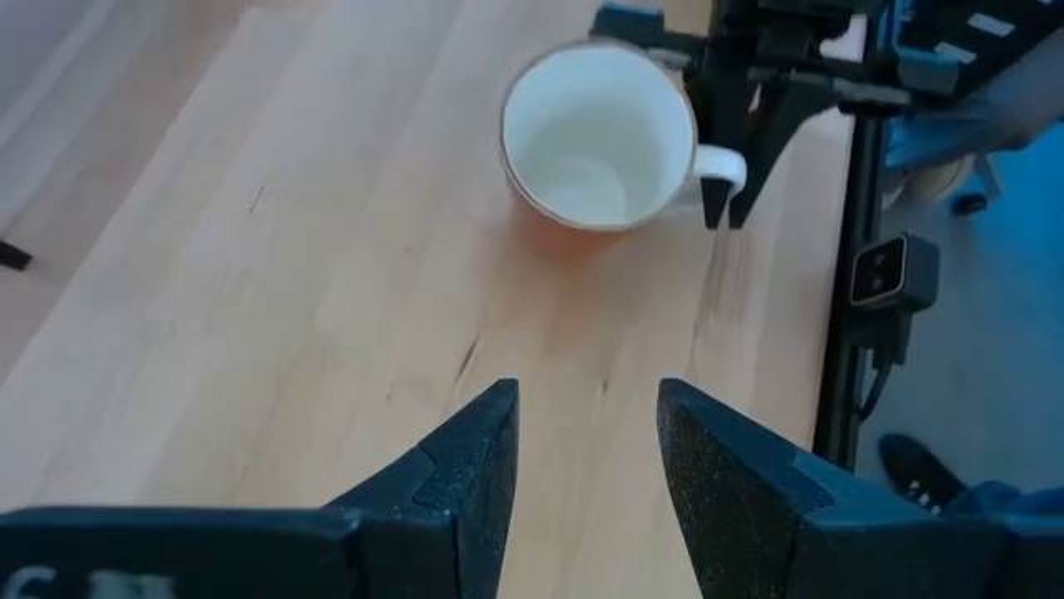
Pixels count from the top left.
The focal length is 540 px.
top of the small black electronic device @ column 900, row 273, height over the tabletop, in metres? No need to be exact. Around 0.06 m
